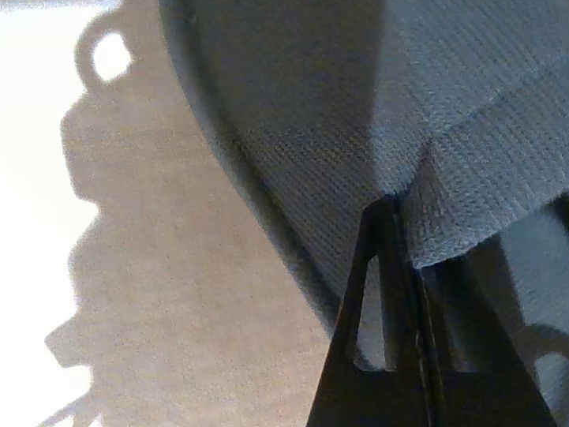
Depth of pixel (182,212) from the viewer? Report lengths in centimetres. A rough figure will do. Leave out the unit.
18
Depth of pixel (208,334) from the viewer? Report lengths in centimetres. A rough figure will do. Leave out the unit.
19
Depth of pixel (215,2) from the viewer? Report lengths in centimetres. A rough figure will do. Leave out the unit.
17
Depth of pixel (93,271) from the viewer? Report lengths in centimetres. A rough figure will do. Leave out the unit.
18
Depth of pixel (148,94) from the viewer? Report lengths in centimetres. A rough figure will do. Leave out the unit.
18
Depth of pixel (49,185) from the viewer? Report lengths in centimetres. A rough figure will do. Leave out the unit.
18
